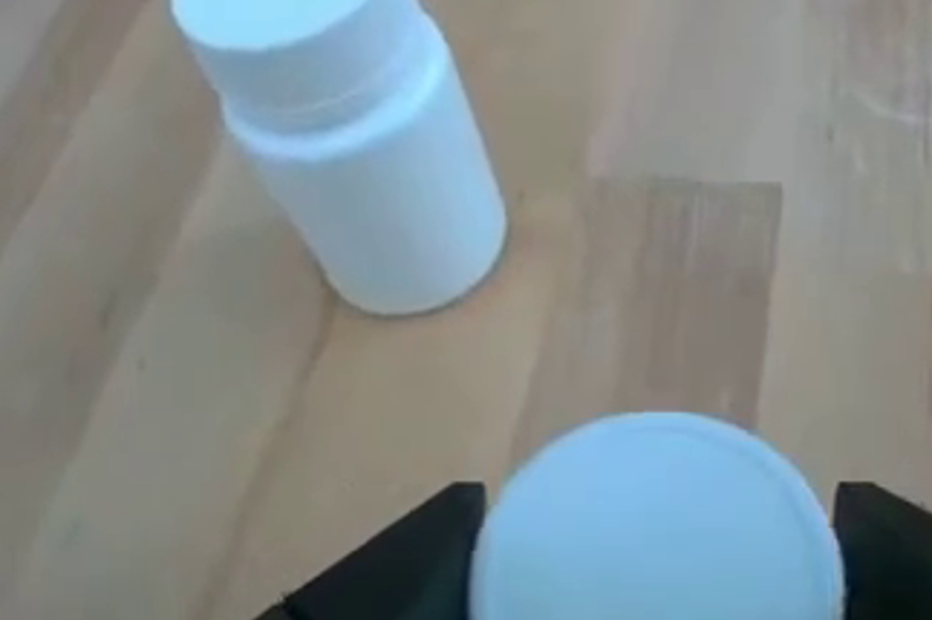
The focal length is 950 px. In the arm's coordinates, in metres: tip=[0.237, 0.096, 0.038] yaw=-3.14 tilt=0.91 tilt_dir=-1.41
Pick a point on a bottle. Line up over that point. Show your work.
Bottle: pixel (656, 592)
Where the gripper would land: (680, 532)
Offset right in the image ~ -0.001 m
Offset up in the image ~ -0.013 m
Image right, in the arm's axes = (cos(yaw), sin(yaw)) = (cos(-3.14), sin(-3.14)) = (-1.000, -0.002)
Image up, in the arm's axes = (-sin(yaw), cos(yaw)) = (0.002, -1.000)
Move = offset right * image right + offset up * image up = -0.001 * (-1.000, -0.002) + (-0.013) * (0.002, -1.000) = (0.001, 0.013) m
New position = tip + move = (0.237, 0.096) + (0.001, 0.013) = (0.238, 0.109) m
Length of the move = sqrt(0.001**2 + 0.013**2) = 0.013 m
Lined up before moving (within 0.02 m)? 0.013 < 0.02, so yes
